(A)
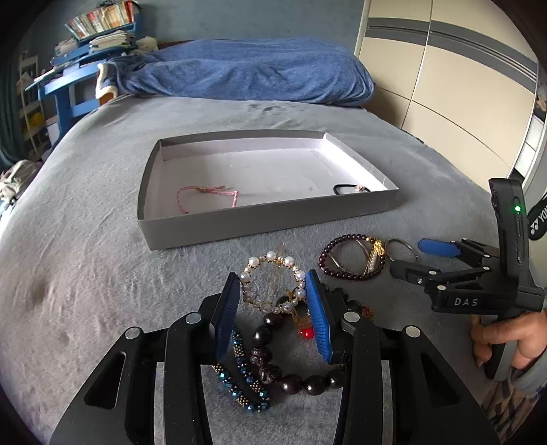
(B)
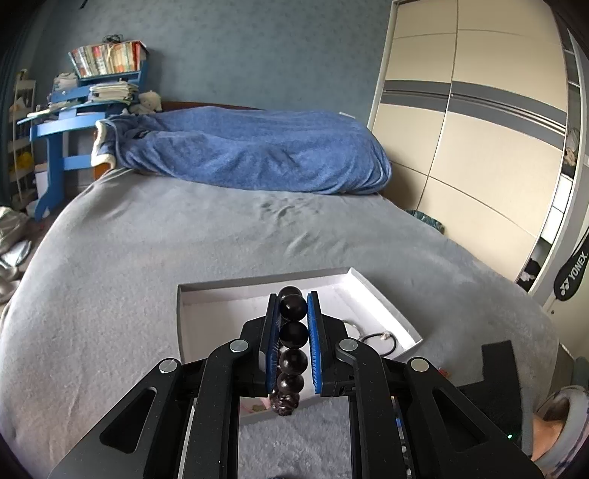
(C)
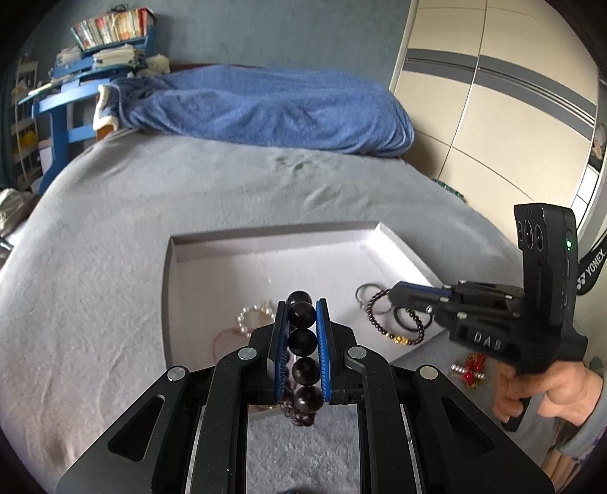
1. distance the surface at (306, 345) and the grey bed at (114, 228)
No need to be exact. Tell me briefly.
It's about 33cm.
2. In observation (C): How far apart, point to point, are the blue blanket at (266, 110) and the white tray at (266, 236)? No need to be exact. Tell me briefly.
It's about 72cm.
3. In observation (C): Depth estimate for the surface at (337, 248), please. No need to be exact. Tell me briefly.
Somewhere near 32cm.
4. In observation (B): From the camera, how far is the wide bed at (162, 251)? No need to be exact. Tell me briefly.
I'd say 40cm.
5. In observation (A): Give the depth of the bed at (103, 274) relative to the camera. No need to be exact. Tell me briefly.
It's 14cm away.
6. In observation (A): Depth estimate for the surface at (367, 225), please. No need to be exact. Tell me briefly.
23cm, roughly.
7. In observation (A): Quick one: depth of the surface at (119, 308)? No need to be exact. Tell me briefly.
Roughly 12cm.
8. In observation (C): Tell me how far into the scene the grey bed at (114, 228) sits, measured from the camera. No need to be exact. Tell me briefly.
The camera is 26cm from the grey bed at (114, 228).
